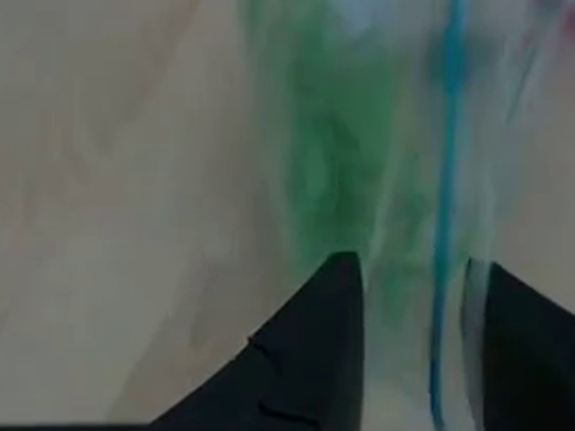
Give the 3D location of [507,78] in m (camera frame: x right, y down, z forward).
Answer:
(0.086, -0.054, 0.257)

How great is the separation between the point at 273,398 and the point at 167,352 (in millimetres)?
162

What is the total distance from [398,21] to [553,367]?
0.21 m

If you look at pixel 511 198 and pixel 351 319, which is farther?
pixel 511 198

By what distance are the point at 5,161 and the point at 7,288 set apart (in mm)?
41

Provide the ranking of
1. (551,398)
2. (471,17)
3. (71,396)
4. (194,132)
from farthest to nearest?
(471,17)
(194,132)
(71,396)
(551,398)

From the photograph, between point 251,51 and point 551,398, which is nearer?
point 551,398

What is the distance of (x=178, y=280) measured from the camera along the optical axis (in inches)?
8.88

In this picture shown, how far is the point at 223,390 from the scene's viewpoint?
2.64 inches

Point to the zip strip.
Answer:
(436,365)

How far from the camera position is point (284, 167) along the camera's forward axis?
9.35 inches

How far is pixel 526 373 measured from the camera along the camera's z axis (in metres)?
0.07

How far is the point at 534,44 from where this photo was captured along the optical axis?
0.26 m

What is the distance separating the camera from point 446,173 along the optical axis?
0.24 metres

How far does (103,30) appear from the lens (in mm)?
239

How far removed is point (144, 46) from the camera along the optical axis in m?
0.24

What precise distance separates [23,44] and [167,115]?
0.177 feet

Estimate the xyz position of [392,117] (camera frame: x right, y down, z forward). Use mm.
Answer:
(39, -36, 245)
